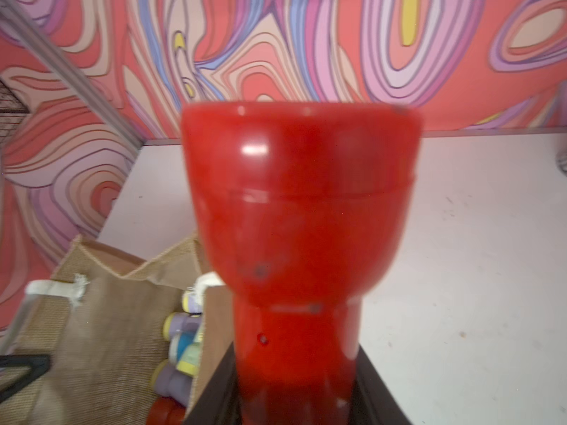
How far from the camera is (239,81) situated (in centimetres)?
54.9

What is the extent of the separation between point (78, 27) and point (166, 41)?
0.196m

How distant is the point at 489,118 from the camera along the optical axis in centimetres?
49.0

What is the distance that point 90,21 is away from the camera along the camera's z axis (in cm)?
51.3

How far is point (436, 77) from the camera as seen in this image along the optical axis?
1.488 ft

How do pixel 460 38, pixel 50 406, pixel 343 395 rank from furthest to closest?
pixel 460 38, pixel 50 406, pixel 343 395

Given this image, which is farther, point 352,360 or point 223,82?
point 223,82

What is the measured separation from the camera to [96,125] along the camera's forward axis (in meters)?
0.684

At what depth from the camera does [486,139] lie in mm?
505

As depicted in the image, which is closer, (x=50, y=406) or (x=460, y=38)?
(x=50, y=406)

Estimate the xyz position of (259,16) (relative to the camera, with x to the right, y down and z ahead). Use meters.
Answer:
(-0.043, -0.334, 0.438)

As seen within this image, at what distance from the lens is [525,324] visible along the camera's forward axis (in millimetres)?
346

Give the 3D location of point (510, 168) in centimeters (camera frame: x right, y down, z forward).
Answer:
(46.8, -8.4, 46.5)

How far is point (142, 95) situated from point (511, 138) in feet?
2.918

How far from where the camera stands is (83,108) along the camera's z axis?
65.2 cm

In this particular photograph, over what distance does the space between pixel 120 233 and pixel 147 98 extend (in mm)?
334

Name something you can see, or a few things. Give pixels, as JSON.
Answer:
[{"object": "red flashlight", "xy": [300, 205]}]

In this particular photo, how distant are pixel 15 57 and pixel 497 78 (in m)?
0.974
